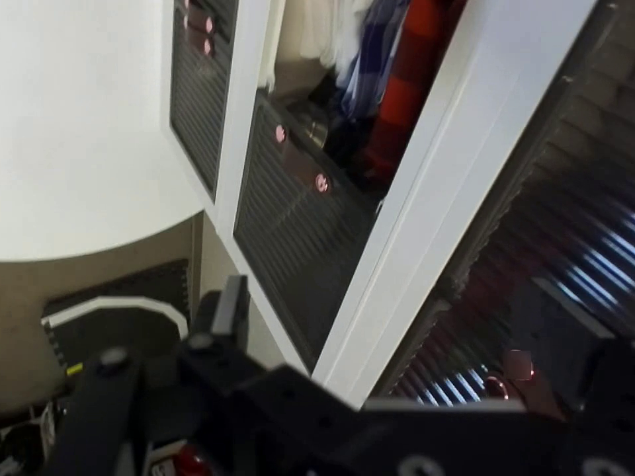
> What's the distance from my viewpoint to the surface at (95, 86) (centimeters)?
Its depth is about 69.8 centimeters.
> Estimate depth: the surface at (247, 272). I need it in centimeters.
I'd say 56.6 centimeters.
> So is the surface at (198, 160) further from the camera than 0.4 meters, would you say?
Yep.
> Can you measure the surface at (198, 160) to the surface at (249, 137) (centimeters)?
Around 18.1 centimeters.
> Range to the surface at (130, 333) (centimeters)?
204.8 centimeters or so.
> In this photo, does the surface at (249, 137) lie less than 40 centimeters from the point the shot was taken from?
Nope.
